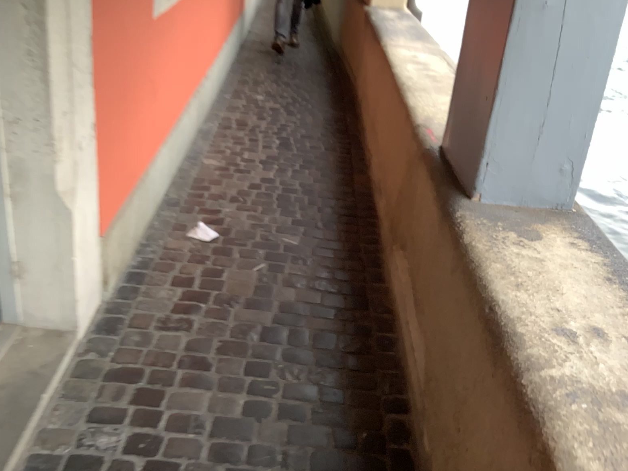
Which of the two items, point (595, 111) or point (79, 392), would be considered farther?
point (79, 392)

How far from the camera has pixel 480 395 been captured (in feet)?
4.46

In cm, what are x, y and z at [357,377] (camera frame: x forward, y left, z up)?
(211, -14, -46)

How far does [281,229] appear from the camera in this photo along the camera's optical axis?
10.0 feet

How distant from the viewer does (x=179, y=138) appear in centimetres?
347

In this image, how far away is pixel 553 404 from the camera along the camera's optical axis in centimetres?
110

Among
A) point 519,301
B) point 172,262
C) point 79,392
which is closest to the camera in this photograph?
point 519,301

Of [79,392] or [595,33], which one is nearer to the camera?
[595,33]

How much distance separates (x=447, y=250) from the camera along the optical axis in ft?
6.01

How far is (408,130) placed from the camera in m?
2.77

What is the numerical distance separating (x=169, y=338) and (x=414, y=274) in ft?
2.86

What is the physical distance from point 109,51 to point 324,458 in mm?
1389

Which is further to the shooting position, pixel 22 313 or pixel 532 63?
pixel 22 313

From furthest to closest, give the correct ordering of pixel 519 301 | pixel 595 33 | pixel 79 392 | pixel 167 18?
pixel 167 18, pixel 79 392, pixel 595 33, pixel 519 301

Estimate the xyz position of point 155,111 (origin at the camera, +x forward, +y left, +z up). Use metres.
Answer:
(2.76, 0.68, 0.53)

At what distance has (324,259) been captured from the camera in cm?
283

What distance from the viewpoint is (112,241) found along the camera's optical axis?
2.28 m

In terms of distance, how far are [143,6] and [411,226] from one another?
128 centimetres

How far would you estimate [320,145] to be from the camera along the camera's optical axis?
13.9 ft

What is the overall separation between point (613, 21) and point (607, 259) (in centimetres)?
61

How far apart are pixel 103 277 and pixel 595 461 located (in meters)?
1.72

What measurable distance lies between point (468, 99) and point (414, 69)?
1.55m

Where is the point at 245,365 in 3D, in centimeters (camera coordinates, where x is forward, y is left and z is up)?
(210, 22, -42)
